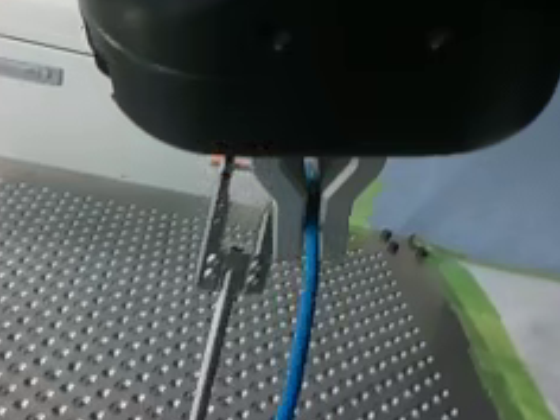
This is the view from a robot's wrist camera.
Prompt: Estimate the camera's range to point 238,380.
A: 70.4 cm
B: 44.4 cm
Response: B

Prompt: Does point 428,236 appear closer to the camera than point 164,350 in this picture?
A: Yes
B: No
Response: B

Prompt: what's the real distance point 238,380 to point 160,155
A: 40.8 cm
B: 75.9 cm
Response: B

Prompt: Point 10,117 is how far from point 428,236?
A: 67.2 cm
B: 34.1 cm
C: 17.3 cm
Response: A

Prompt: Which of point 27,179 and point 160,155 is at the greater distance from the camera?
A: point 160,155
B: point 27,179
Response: A

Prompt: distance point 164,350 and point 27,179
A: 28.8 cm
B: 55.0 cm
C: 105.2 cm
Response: A

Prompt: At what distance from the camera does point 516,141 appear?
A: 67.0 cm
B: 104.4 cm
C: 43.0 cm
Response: B

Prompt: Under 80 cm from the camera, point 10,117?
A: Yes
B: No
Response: B

